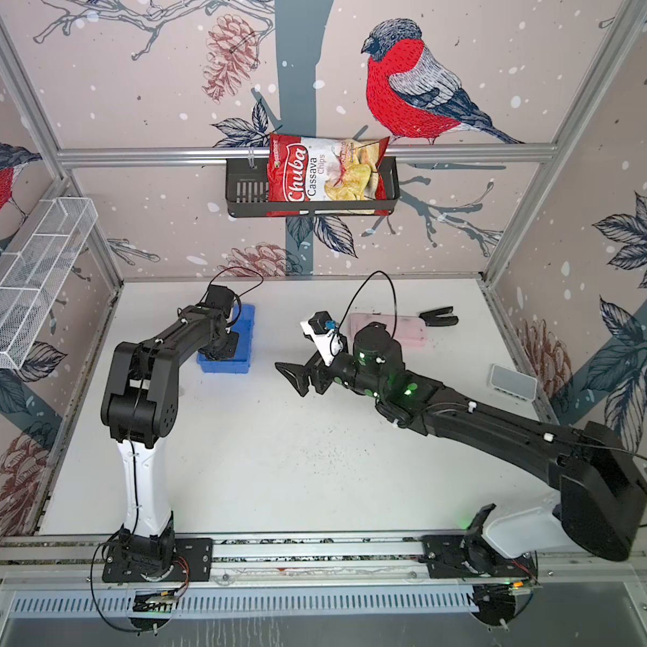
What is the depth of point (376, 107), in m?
0.898
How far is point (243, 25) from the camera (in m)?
0.780
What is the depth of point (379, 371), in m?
0.597
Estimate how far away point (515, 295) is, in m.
1.151
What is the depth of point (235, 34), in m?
0.791
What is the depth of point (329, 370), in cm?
68.8
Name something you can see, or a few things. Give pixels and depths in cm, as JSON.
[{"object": "small white grey box", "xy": [508, 380], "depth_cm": 98.2}, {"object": "white wire mesh shelf", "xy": [31, 274], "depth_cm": 81.4}, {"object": "aluminium base rail", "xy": [13, 561], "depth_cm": 76.2}, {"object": "red cassava chips bag", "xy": [303, 167], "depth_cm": 88.6}]
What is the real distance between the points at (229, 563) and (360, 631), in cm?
25.8
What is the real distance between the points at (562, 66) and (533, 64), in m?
0.062
